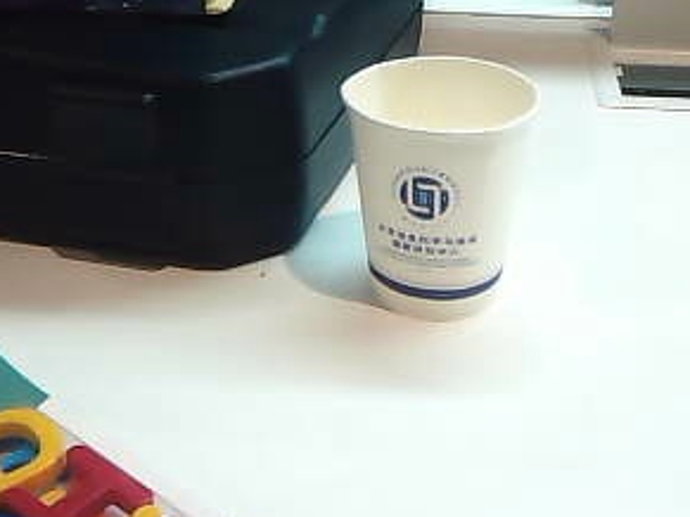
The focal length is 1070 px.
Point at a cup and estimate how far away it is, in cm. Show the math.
Location: (420, 235)
Opposite edges: (439, 58), (439, 318)
Size in the image = 318 - 58 = 260 px
Real size: about 10.3 cm
Distance from the camera = focal length * real size / size in the image = 1070 * 10.3 / 260 = 42.4 cm
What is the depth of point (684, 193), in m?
0.517
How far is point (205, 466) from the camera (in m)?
0.346
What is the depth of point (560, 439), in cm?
35.9
